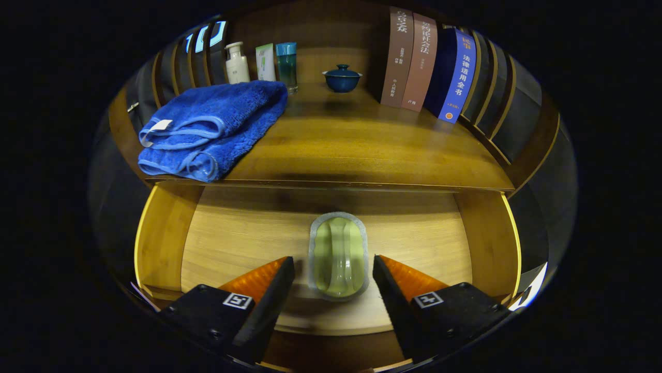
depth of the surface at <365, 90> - 294 millimetres
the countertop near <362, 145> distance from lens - 167 millimetres
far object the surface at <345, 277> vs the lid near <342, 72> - the lid near <342, 72>
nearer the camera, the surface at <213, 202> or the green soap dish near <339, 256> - the green soap dish near <339, 256>
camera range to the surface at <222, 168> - 123 millimetres
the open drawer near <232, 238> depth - 215 millimetres
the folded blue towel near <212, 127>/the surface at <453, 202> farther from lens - the surface at <453, 202>
